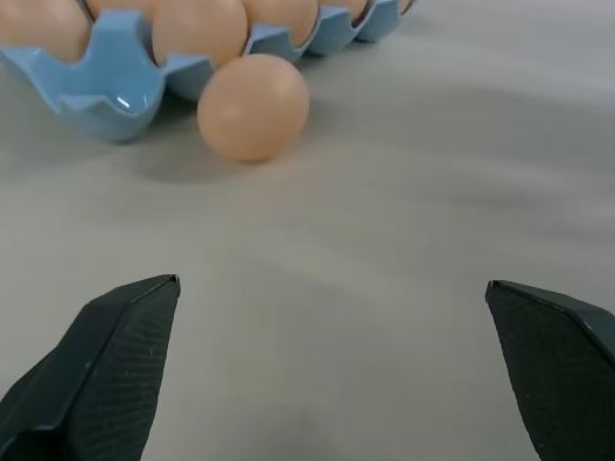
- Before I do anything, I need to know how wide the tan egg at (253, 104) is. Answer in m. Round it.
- 0.04 metres
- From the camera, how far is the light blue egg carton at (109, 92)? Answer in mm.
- 188 millimetres
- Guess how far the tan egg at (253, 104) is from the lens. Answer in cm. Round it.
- 17 centimetres
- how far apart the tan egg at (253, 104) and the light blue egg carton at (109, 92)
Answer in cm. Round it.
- 6 centimetres
